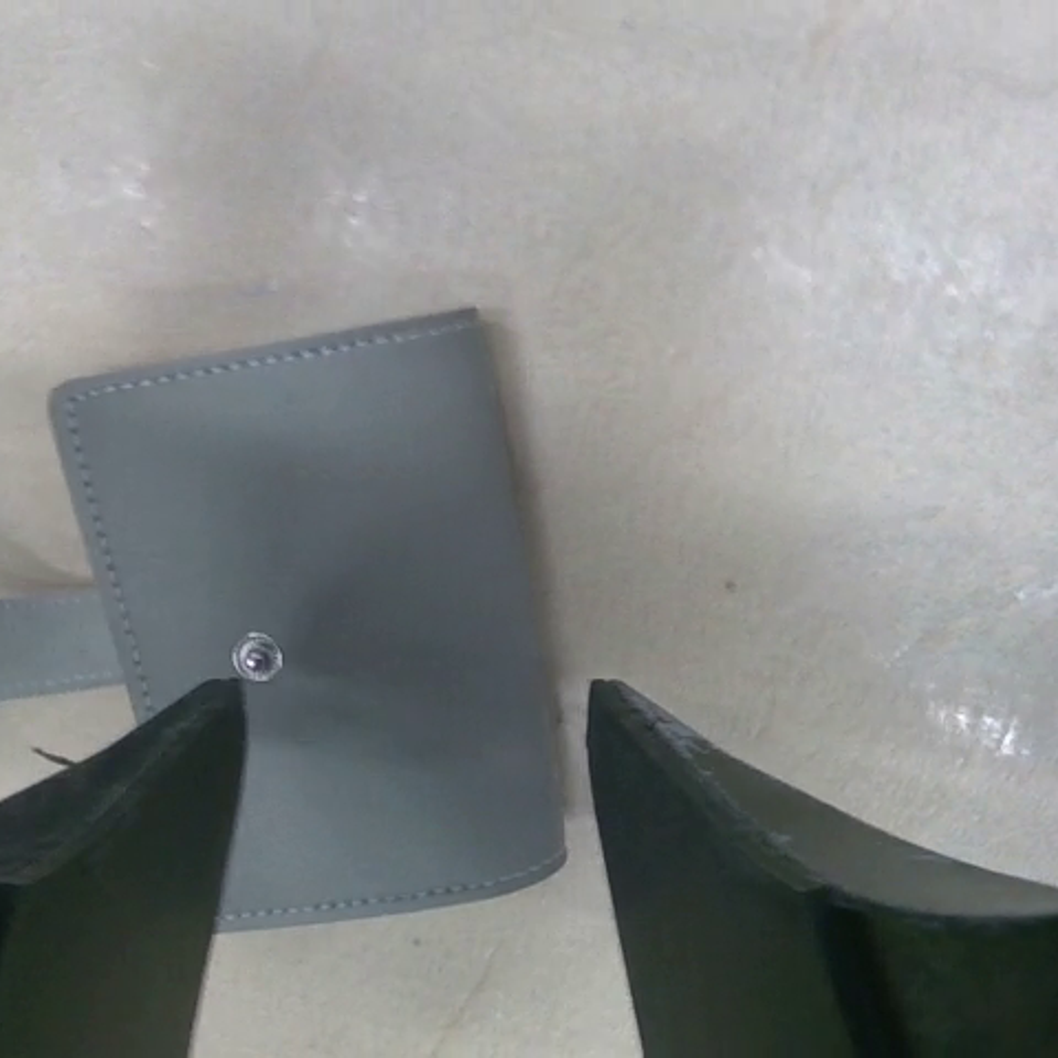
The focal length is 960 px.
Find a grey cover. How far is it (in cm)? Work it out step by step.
Position in the image: (292, 474)
Edges: (265, 347), (371, 912)
Apparent size = √((371 − 265)² + (912 − 347)²) = 575 px
Physical size ≈ 10.9 cm
Depth = focal length × physical size ÷ apparent size = 960 × 10.9 ÷ 575 = 18.2 cm
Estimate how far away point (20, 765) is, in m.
0.221
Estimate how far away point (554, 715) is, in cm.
18.6
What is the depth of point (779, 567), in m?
0.170
